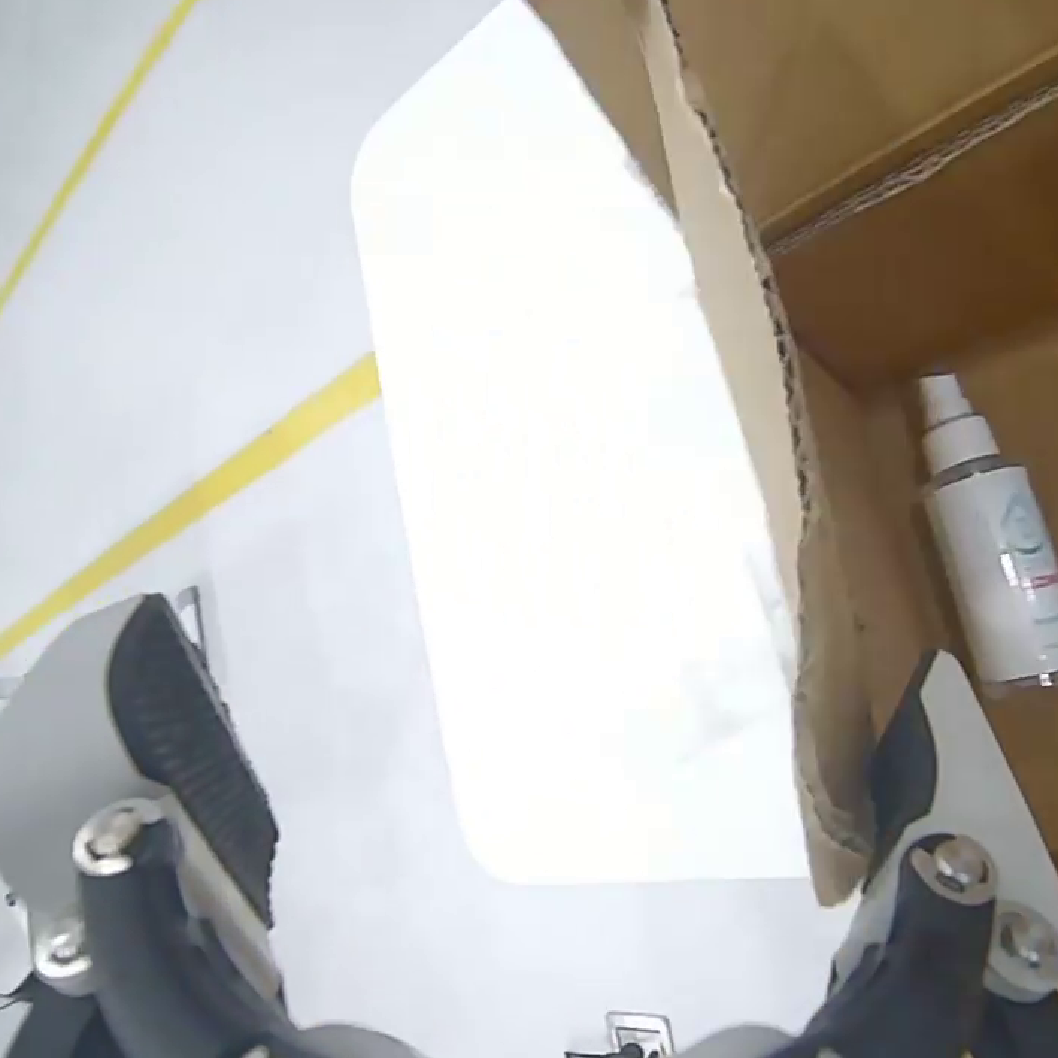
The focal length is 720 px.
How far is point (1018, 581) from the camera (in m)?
0.273
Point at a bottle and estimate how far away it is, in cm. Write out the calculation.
Position in the image: (1003, 572)
Edge pixels: (937, 375), (1041, 687)
Span in pixels = √((1041 − 937)² + (687 − 375)²) = 329 px
Real span ≈ 13.5 cm
Distance from the camera = focal length × real span ÷ span in pixels = 720 × 13.5 ÷ 329 = 29.5 cm
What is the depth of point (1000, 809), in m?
0.087
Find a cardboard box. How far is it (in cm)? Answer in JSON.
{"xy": [976, 79], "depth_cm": 17.0}
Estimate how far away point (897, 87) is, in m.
0.174
